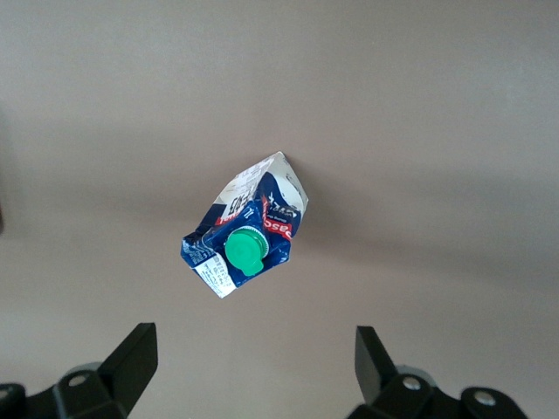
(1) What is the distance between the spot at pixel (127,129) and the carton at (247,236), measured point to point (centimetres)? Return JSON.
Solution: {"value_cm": 29.4}
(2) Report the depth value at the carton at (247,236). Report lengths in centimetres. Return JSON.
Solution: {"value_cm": 25.6}
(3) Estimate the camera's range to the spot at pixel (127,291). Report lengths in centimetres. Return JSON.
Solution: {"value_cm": 53.2}
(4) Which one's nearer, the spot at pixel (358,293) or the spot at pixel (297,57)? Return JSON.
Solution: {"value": "spot at pixel (297,57)"}
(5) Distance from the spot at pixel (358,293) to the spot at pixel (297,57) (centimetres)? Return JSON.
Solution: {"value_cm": 31.7}
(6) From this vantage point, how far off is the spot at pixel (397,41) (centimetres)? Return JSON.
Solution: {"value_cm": 36.9}
